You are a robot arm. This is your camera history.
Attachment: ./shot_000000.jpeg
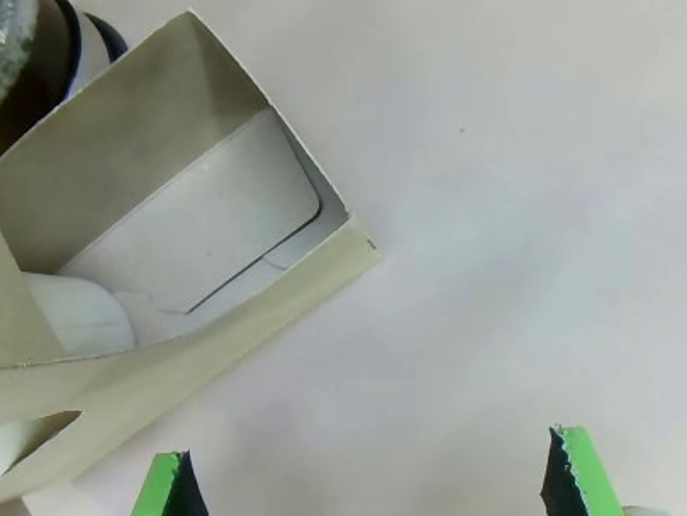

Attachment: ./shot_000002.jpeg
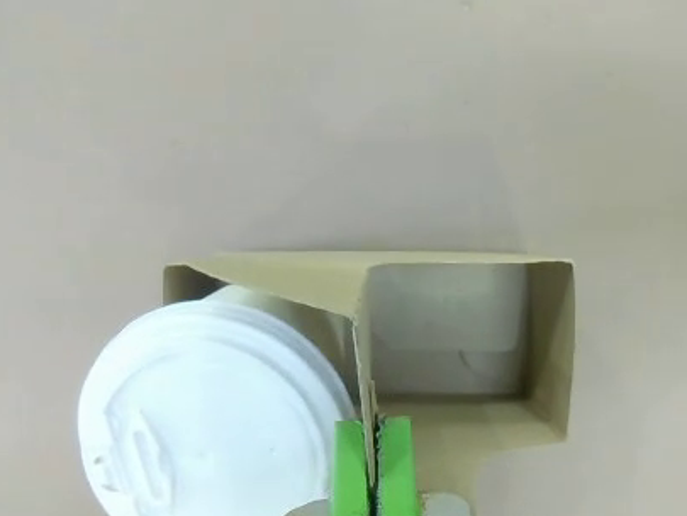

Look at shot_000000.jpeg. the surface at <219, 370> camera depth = 243 mm.
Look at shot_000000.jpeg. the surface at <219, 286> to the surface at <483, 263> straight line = 110 mm.
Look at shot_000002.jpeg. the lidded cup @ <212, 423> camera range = 173 mm.
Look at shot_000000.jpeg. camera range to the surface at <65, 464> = 216 mm.
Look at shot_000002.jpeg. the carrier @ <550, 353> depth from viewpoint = 327 mm.
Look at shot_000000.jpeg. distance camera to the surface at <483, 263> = 240 mm.
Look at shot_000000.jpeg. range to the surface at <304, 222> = 254 mm.
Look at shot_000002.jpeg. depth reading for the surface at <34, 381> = 363 mm.
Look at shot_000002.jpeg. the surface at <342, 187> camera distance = 350 mm.
